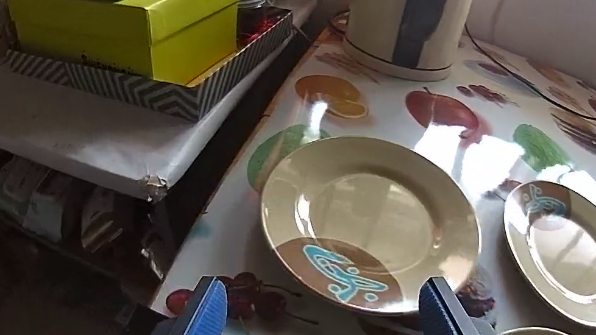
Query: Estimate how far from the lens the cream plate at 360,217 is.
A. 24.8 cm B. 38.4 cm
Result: A
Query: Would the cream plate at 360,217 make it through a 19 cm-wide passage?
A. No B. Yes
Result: B
